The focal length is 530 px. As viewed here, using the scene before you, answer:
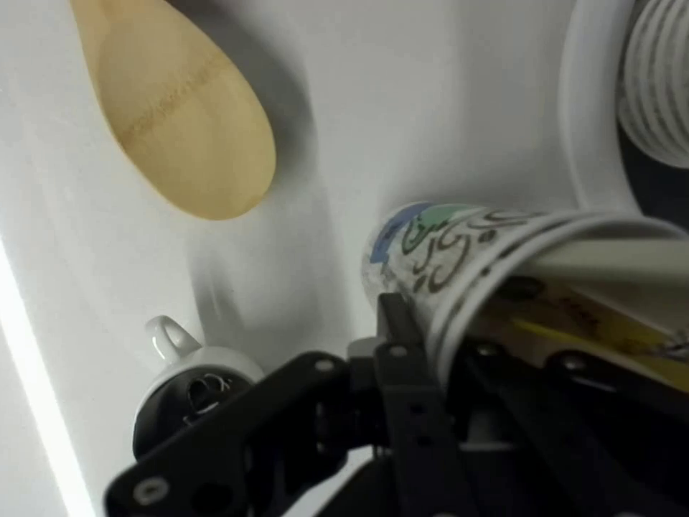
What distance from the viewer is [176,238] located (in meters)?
0.258

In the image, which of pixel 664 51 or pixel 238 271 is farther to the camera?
pixel 238 271

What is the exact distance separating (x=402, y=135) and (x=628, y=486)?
0.205 m

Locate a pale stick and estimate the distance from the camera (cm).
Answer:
[641,260], 12.7 cm

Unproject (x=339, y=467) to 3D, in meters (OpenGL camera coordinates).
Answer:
(-0.001, -0.049, -0.124)

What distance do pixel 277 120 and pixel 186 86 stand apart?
48 millimetres

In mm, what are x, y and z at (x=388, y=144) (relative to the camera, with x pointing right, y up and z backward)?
(21, 56, -260)

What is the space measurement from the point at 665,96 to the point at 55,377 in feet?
1.014

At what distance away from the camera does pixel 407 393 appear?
10.3cm

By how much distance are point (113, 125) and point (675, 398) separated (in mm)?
210

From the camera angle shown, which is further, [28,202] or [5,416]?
[5,416]

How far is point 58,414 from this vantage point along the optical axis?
0.273m

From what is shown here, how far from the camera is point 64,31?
0.750ft

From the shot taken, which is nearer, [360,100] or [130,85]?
[130,85]

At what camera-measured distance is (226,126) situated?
0.220 metres

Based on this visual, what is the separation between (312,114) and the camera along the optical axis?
251 mm

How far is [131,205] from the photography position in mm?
251

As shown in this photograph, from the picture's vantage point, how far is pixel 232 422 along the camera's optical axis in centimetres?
10.0
